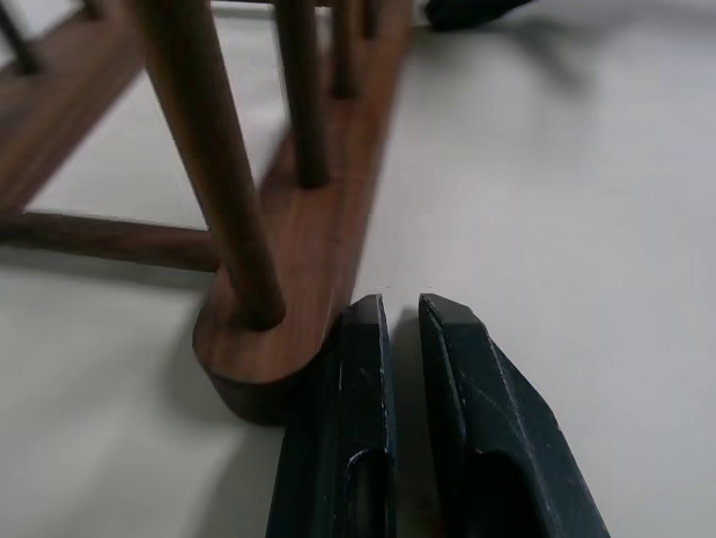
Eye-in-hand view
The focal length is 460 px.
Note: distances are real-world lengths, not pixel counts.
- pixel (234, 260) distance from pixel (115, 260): 56 millimetres.
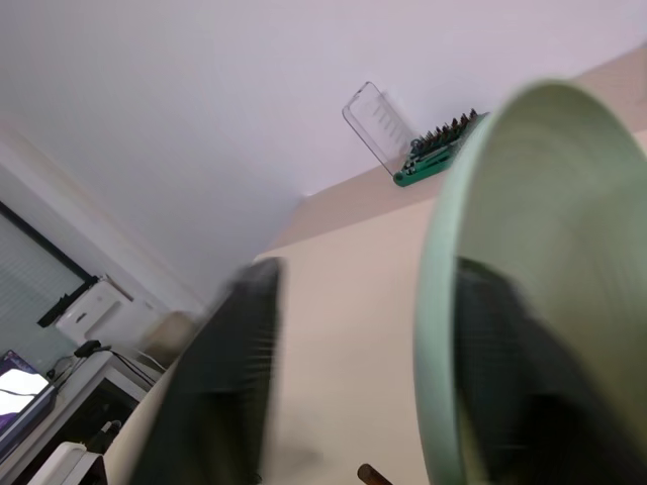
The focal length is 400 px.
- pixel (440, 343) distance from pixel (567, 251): 125 millimetres.
